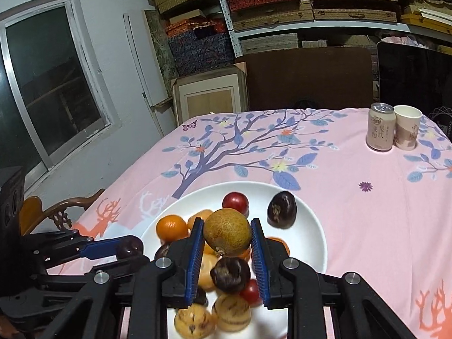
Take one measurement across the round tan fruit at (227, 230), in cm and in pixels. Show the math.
True size ≈ 2.9 cm
Opposite edges: (227, 208), (227, 256)
Size in the image = 256 − 208 = 48 px
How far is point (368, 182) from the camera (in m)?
0.303
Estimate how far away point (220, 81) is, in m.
1.362
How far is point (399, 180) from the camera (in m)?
0.277
